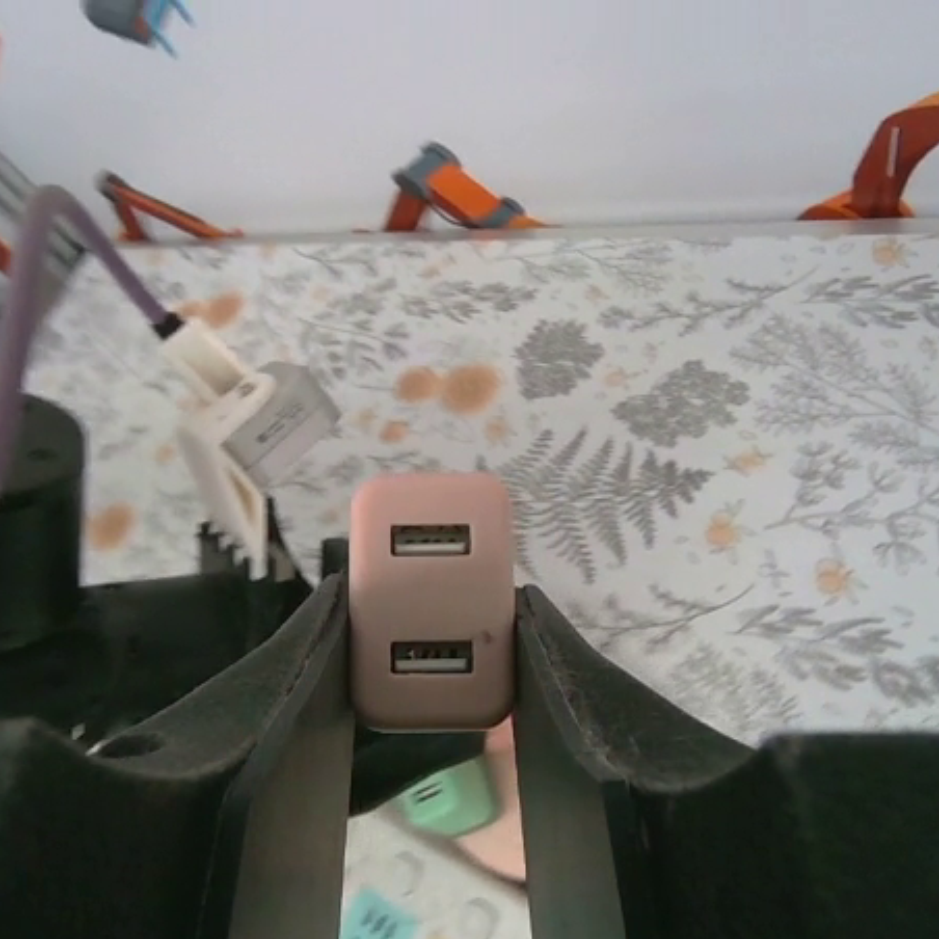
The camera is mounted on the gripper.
**Which is farther from the spot the photo was taken from, the pink plug at pixel 433,545 or the worktop at pixel 775,478?**
It's the worktop.

**Is the width of the pink plug at pixel 433,545 above 11mm? Write 1 for yes and 0 for no.**
1

**how long is the pink plug at pixel 433,545
Measure in millimetres.**
39mm.

